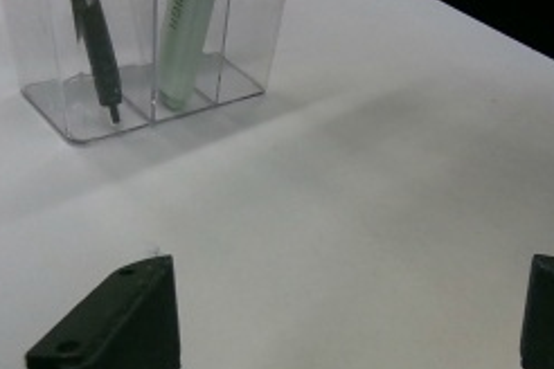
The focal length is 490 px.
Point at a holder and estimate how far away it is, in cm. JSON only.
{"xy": [138, 52], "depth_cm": 22.0}
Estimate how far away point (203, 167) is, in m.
0.243
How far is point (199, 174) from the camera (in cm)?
23.8
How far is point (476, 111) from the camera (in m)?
0.362
